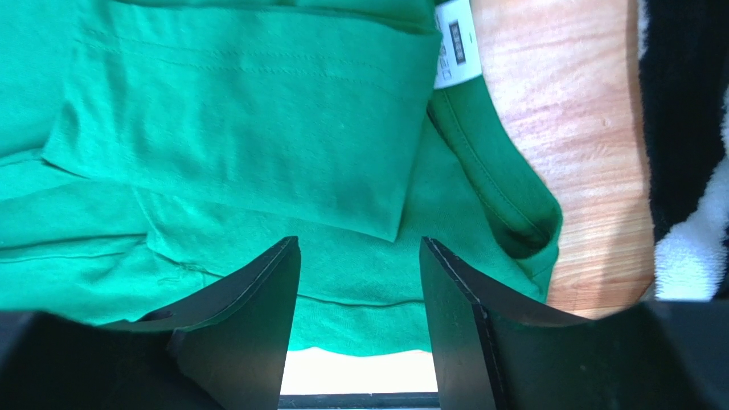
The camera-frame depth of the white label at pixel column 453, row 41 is 142 mm.
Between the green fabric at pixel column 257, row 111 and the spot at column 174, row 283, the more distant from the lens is the spot at column 174, row 283.
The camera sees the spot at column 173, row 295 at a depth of 229 mm.
